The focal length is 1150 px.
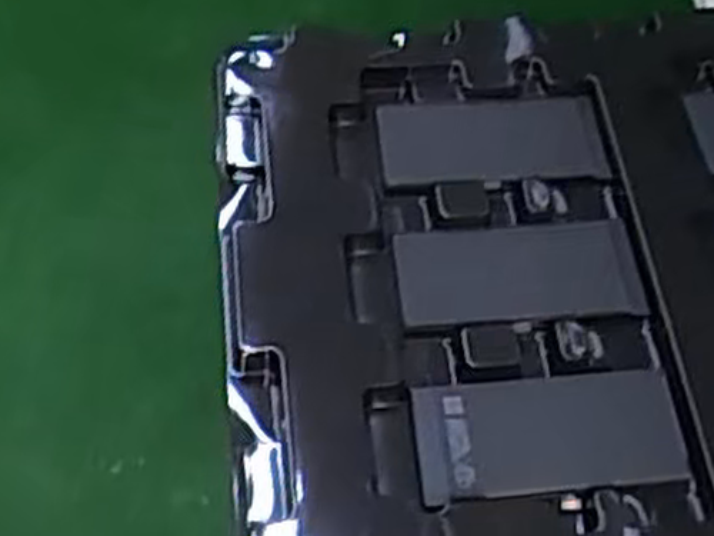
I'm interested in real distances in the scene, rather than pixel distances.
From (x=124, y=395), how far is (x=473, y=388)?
10.4 cm

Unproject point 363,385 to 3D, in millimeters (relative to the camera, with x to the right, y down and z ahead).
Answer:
(2, 34, 335)

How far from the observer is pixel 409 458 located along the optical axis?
32.5 centimetres

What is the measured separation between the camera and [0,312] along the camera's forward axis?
36.0 cm

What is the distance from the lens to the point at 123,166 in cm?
39.2

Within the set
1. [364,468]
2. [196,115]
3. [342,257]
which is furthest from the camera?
[196,115]

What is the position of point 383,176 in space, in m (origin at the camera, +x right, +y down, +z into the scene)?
(0.009, -0.030, 0.382)

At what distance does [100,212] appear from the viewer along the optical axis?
383 mm

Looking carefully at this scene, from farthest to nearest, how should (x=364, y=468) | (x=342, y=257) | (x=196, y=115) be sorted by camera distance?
(x=196, y=115) → (x=342, y=257) → (x=364, y=468)

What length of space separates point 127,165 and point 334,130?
0.234 ft

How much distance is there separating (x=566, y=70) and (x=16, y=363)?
21.1 cm

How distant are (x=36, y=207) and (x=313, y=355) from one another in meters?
0.113

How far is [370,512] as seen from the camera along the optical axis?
31.1cm

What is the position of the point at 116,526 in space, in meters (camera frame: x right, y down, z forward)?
(-0.067, 0.072, 0.321)

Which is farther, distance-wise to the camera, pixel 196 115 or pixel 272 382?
pixel 196 115

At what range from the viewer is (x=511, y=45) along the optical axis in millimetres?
410

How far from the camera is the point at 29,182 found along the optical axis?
390 millimetres

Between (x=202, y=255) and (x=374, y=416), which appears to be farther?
(x=202, y=255)

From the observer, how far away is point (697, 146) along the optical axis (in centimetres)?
39.3

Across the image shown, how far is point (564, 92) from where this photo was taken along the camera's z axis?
40.5 cm

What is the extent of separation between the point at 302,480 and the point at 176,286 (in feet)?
0.270

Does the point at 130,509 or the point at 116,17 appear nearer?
the point at 130,509

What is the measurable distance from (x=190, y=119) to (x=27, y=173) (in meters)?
0.058
